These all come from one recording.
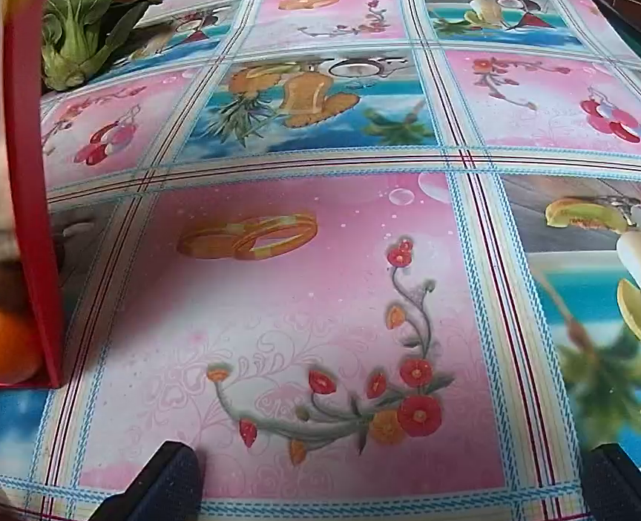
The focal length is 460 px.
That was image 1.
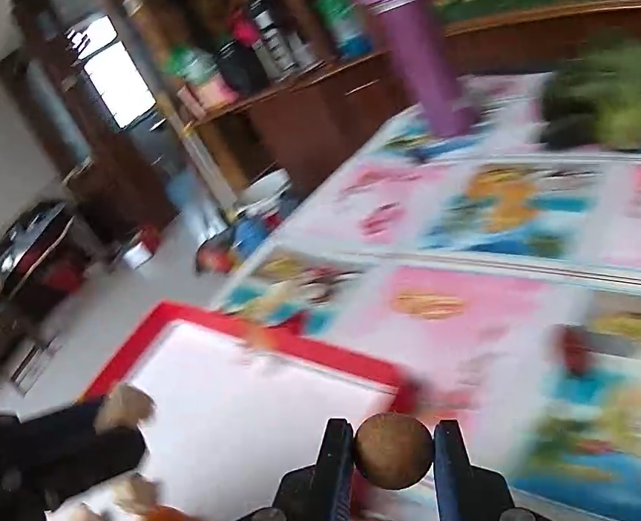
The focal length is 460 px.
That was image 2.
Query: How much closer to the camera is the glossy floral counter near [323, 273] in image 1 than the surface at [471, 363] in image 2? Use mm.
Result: 81 mm
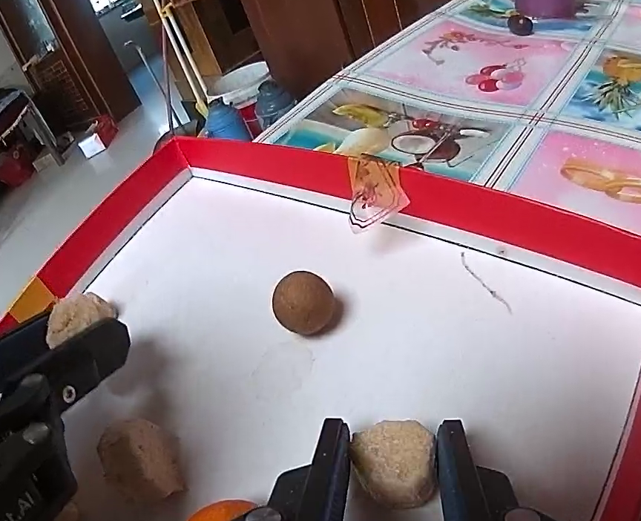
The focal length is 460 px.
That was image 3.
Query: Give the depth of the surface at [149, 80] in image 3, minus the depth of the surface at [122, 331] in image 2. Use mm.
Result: 1102 mm
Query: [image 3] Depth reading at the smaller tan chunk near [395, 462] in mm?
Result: 106 mm
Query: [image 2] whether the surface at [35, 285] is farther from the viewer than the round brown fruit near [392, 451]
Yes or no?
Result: yes
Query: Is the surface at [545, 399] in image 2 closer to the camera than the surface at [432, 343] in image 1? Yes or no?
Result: no
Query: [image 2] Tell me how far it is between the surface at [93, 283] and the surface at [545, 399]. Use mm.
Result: 3911 mm
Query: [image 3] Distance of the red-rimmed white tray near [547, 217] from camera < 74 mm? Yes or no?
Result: no
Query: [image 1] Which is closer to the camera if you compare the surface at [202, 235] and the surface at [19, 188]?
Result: the surface at [19, 188]
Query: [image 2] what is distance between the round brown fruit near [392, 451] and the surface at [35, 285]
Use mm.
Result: 4288 mm
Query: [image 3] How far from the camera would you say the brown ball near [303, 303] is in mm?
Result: 150 mm
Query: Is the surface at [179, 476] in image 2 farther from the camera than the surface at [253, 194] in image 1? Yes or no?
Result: yes
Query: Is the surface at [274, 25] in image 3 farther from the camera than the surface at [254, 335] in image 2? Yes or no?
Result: yes
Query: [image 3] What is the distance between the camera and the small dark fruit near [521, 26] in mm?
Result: 320 mm
